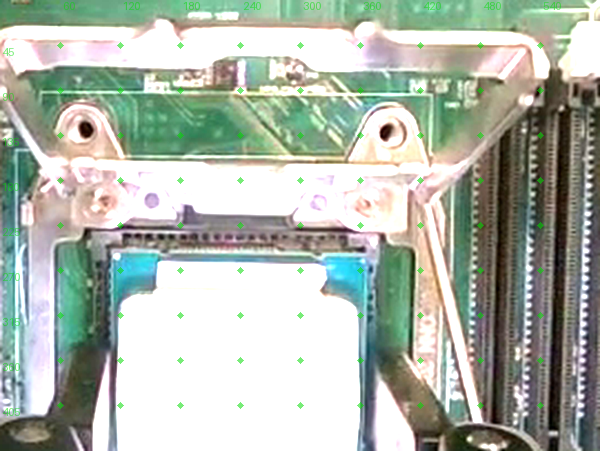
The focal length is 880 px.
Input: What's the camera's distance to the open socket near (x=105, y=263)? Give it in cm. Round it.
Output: 16
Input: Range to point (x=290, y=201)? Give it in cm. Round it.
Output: 16
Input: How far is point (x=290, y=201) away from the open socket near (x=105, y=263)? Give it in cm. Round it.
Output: 4
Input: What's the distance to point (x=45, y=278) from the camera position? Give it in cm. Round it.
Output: 16
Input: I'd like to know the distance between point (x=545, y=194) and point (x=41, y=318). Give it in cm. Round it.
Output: 9
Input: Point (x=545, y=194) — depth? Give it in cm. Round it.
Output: 17
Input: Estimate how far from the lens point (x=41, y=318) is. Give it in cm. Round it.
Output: 16
